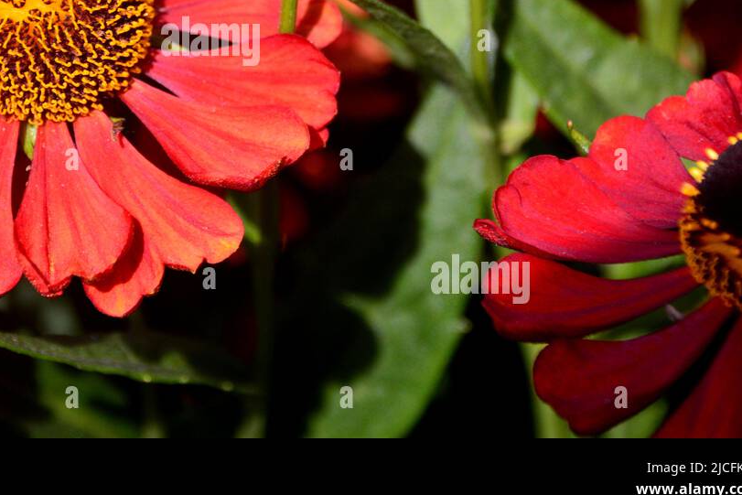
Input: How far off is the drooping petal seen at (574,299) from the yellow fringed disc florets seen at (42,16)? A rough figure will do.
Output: About 54 millimetres.
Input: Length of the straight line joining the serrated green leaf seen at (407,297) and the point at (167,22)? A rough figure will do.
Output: About 37 millimetres.
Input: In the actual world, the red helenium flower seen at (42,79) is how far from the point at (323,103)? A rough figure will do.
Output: About 26 millimetres.
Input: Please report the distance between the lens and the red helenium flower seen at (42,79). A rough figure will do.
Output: About 185 millimetres.
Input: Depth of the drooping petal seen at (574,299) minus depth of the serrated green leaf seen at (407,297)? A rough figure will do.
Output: About -28 millimetres.
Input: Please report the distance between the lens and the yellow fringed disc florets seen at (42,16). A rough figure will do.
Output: About 187 millimetres.
